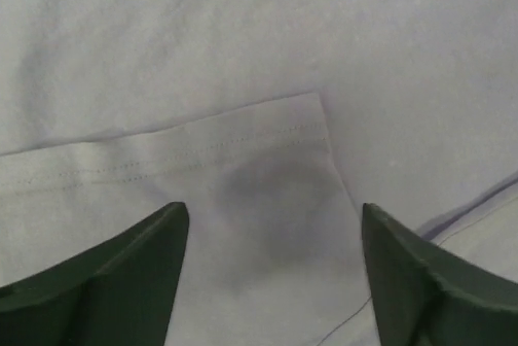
The fabric seen at (273,279) closer than 0.074 m to the fingertips?
[A] No [B] Yes
Answer: B
